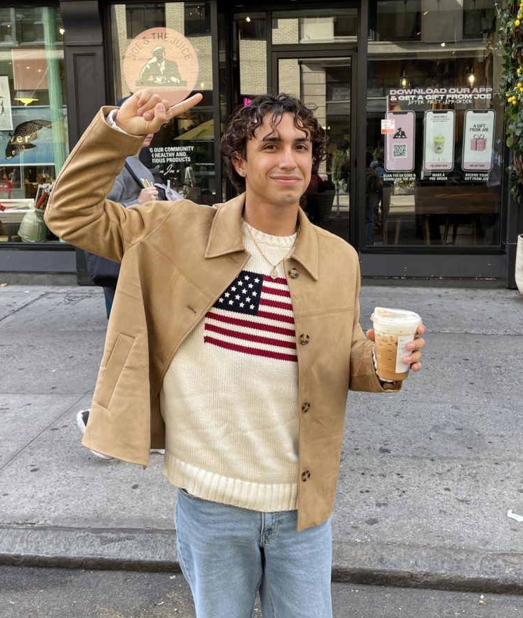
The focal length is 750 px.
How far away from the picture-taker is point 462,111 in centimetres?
845

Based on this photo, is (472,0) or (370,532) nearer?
(370,532)

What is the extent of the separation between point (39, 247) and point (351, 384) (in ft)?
26.3

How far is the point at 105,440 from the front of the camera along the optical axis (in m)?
1.90

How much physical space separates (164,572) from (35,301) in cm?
561

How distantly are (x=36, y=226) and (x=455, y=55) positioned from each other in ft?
17.8

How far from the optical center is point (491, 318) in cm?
726

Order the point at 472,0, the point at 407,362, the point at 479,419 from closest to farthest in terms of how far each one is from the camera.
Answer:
the point at 407,362
the point at 479,419
the point at 472,0

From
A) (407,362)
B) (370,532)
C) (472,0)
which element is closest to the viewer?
(407,362)

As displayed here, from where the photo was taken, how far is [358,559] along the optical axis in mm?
3268

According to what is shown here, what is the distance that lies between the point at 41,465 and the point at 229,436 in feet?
8.72

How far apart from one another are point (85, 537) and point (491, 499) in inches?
78.3

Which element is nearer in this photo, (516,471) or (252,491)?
(252,491)

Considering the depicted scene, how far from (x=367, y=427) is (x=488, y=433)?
0.74m

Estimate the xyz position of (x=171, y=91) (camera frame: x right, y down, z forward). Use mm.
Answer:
(-1058, -2548, 8847)

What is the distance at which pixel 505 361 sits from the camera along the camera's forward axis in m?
5.96

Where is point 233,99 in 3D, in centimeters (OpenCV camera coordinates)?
(-34, -258, 928)

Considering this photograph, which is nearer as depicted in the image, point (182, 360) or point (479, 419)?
point (182, 360)

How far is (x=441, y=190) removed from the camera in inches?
342

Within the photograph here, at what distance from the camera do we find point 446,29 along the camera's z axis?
834cm

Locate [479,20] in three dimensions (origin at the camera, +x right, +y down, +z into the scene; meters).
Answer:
(2.42, -3.19, 8.26)

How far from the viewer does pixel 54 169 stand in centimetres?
942

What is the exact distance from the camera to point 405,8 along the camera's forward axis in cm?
838
